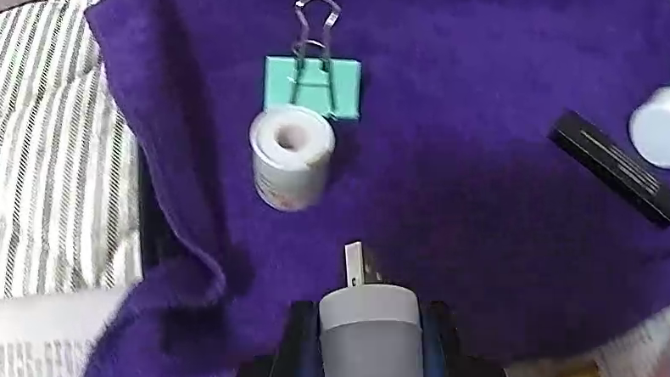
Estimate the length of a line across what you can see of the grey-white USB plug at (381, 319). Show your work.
Real size ≈ 2.2 cm
Endpoints: (320, 323), (420, 317)
Apparent size = √((420 − 320)² + (323 − 317)²) = 100 px
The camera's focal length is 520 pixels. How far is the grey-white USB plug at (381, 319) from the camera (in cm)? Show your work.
Distance = focal length × real size ÷ apparent size = 520 × 2.2 ÷ 100 = 11.4 cm
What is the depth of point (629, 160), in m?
0.238
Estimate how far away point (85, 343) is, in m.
0.164
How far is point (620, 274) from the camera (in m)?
0.214
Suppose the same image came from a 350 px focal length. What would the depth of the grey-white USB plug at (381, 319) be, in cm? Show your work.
Distance = focal length × real size ÷ apparent size = 350 × 2.2 ÷ 100 = 7.7 cm
